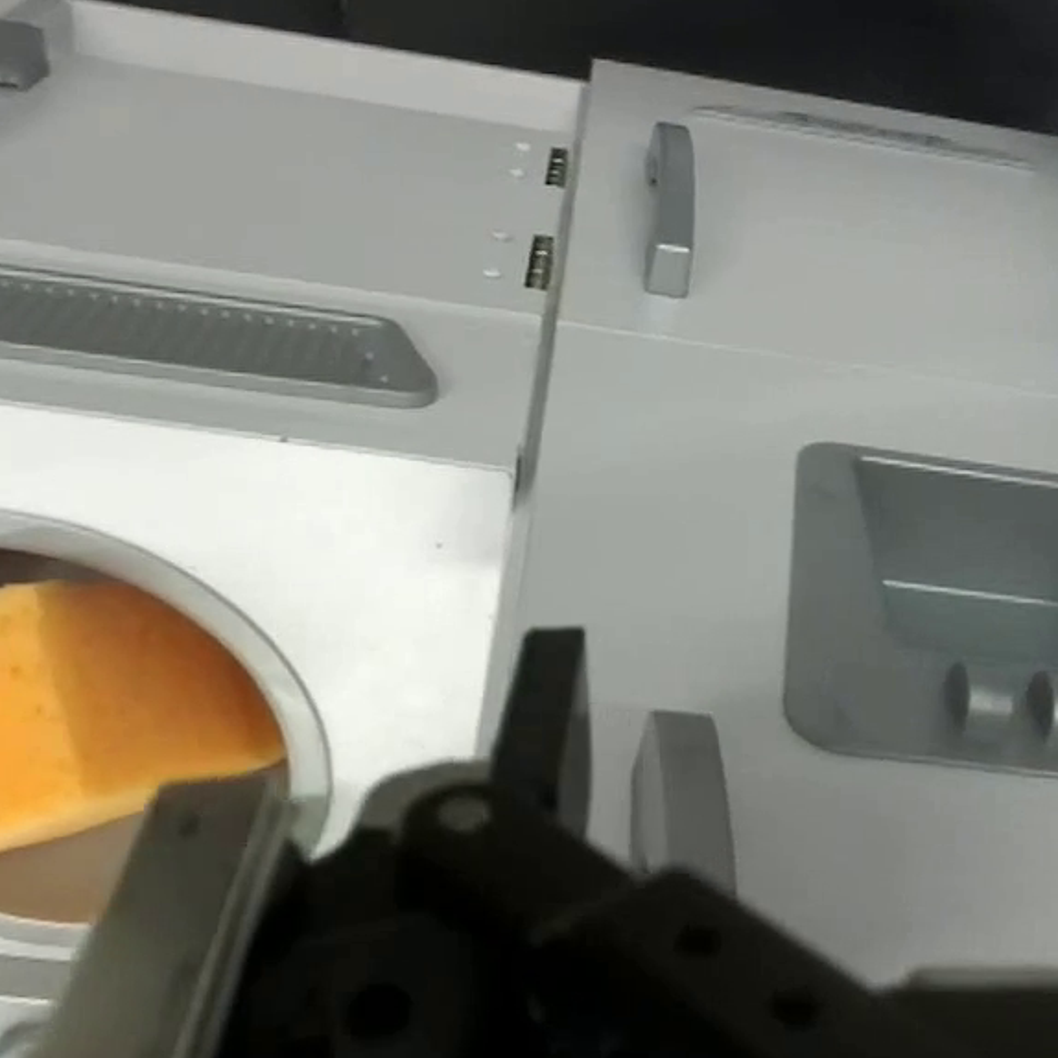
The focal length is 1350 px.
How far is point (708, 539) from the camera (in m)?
0.326
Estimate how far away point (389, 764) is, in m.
0.380
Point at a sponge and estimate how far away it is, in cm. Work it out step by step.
Pixel: (43, 703)
Opposite edges: (3, 589), (71, 832)
Apparent span = √((71 - 3)² + (832 - 589)²) = 252 px
Physical span ≈ 6.1 cm
Depth = focal length × physical span / apparent span = 1350 × 6.1 / 252 = 32.7 cm
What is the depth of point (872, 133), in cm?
62.7
